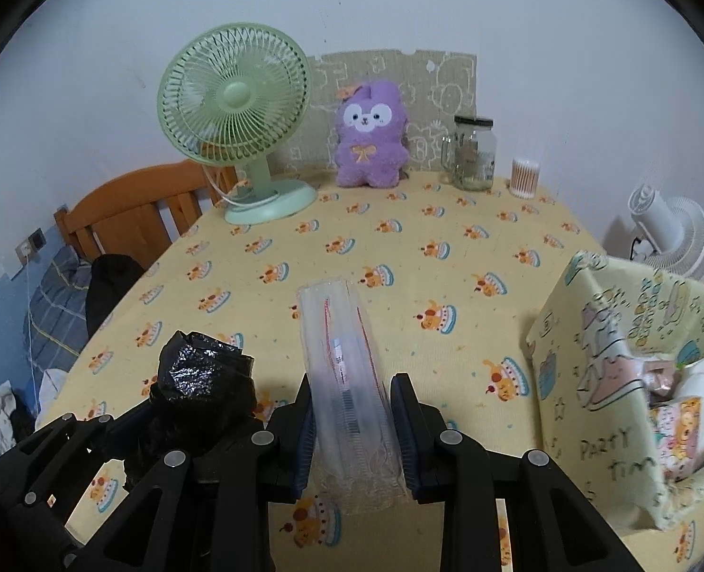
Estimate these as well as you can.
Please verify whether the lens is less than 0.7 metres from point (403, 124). yes
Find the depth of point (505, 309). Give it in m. 0.245 metres
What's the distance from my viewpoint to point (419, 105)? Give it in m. 0.507 metres
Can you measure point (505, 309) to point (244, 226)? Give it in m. 0.395 metres
